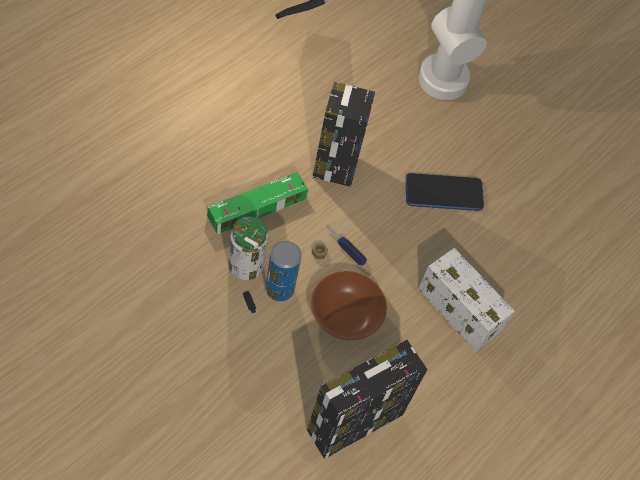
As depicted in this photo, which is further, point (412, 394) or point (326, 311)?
point (326, 311)

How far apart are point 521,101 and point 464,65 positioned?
0.465 ft

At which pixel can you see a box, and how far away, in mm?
(342, 133), 1822 mm

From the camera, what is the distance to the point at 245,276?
1816 mm

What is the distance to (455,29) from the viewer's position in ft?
6.373

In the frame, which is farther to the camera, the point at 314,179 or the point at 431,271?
the point at 314,179

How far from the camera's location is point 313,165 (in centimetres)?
197.6

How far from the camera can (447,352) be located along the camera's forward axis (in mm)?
1810

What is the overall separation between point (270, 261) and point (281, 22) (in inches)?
25.61

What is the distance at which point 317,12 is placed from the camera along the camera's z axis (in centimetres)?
217.3

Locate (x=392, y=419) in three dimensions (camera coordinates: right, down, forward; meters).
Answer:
(0.123, 0.304, 1.722)

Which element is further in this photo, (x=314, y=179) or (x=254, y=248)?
(x=314, y=179)

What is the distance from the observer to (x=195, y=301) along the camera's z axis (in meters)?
1.802

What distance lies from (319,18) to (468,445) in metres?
0.964

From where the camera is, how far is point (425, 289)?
72.58 inches

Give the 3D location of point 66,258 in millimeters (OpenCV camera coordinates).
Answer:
(-453, 33, 1814)

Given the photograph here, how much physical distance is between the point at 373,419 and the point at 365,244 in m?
0.382

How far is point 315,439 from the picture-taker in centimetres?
168.2
